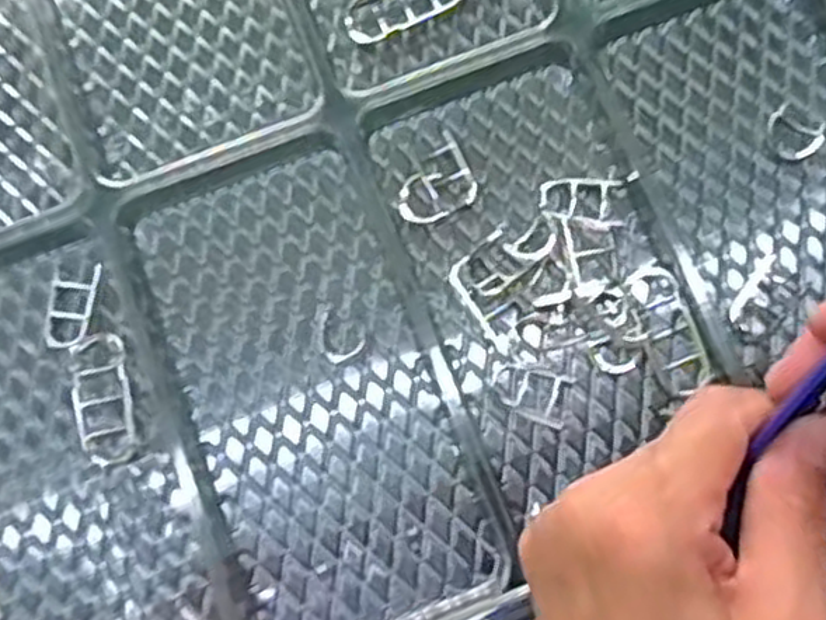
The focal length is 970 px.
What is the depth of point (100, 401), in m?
0.386
